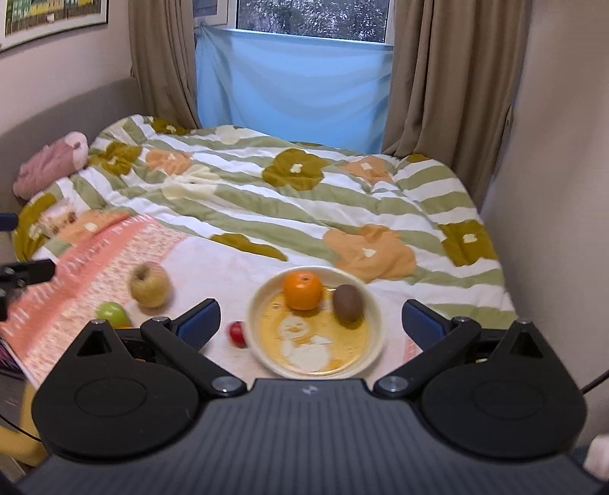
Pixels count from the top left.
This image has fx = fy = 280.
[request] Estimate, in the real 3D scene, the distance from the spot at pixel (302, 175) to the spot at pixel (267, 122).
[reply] 71.7 centimeters
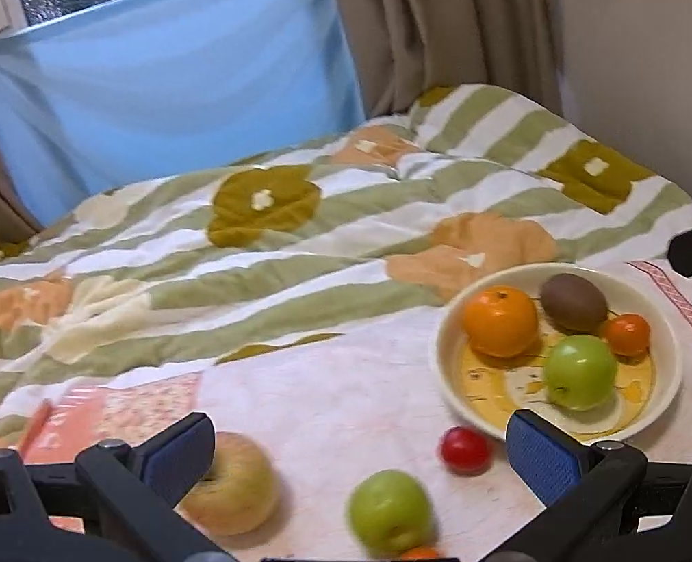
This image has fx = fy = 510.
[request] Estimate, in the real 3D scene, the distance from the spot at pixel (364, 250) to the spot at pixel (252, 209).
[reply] 28.7 centimeters
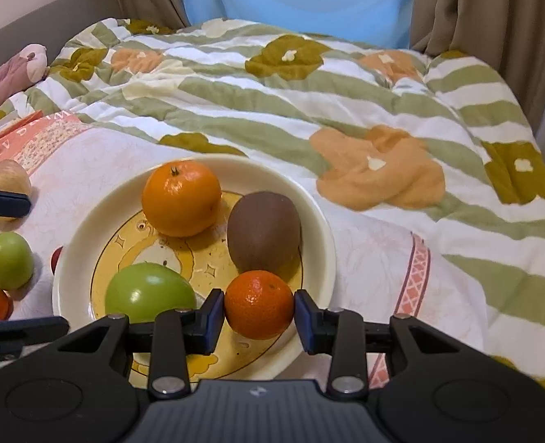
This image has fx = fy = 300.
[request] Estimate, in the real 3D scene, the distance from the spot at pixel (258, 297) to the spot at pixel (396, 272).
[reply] 12.6 centimeters
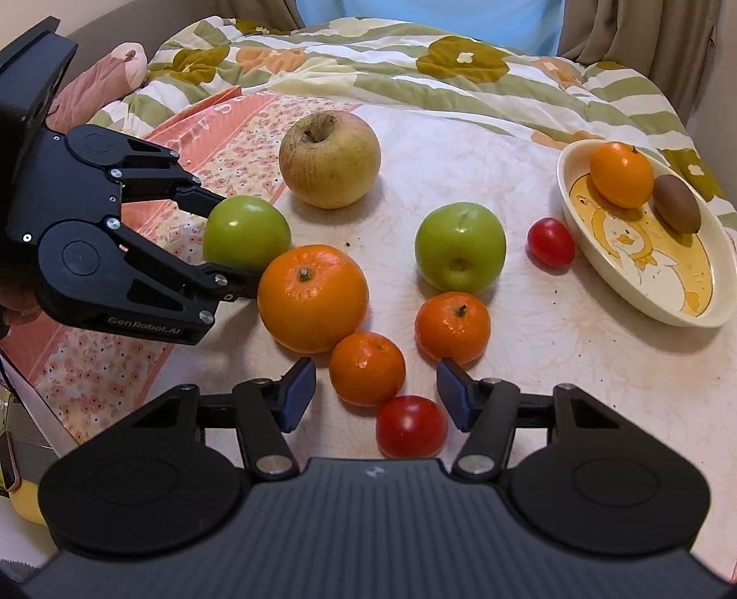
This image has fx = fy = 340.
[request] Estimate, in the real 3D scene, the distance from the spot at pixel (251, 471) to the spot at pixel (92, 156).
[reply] 18.1 centimeters
